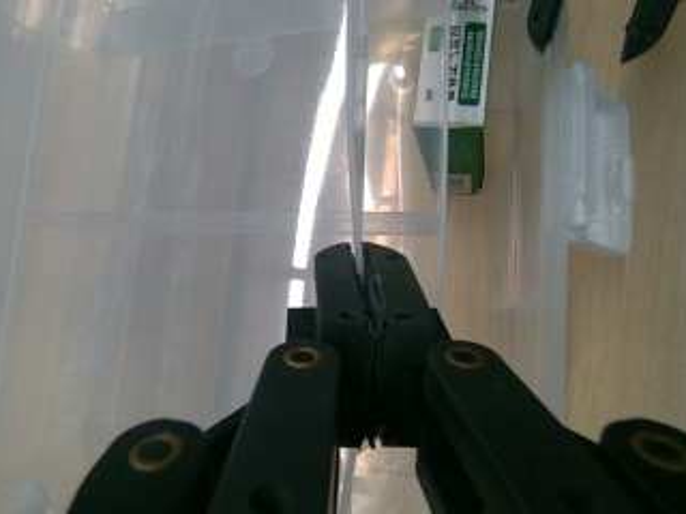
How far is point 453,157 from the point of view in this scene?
0.221m

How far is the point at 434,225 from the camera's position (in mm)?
267

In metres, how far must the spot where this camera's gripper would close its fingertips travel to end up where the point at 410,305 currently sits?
0.028

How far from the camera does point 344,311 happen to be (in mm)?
87

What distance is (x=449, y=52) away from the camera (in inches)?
7.55

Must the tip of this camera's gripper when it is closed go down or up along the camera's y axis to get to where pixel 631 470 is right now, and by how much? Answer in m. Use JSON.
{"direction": "down", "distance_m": 0.019}

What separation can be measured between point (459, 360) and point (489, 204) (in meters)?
0.215

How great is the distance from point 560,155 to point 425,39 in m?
0.073

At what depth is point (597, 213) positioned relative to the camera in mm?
205

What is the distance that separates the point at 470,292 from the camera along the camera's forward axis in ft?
0.882

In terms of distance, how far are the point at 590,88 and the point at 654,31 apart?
0.024 metres

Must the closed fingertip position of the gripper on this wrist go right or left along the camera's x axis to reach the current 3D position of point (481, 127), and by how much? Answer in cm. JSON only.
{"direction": "right", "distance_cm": 5.3}

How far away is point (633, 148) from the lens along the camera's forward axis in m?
0.262

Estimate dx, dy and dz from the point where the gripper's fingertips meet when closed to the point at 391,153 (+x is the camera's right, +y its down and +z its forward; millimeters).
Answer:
(26, -67, 160)

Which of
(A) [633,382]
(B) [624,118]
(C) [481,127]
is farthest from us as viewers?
(A) [633,382]

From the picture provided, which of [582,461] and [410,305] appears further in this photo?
[410,305]

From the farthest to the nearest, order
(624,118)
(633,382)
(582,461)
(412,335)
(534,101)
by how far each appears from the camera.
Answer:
(534,101) → (633,382) → (624,118) → (412,335) → (582,461)

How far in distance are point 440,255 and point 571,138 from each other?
10.8 centimetres

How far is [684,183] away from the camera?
9.97 inches

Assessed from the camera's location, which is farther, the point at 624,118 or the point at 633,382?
the point at 633,382

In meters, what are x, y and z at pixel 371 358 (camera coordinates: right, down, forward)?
(0.005, 0.018, 0.084)

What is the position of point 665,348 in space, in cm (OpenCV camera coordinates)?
(16.0, 4.5, 24.3)

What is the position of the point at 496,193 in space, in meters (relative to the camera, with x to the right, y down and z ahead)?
(0.088, -0.037, 0.274)

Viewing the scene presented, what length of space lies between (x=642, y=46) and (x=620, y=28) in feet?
0.460

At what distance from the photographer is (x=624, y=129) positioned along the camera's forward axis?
0.212 metres

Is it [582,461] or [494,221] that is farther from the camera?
[494,221]
